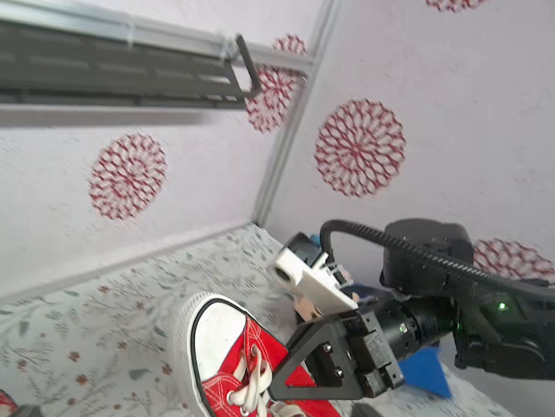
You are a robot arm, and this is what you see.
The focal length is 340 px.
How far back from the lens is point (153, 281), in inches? About 25.1in
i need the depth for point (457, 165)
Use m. About 0.780m
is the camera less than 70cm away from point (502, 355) Yes
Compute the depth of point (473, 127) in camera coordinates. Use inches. About 29.8in
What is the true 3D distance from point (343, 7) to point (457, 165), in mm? About 406mm
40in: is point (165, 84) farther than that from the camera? No
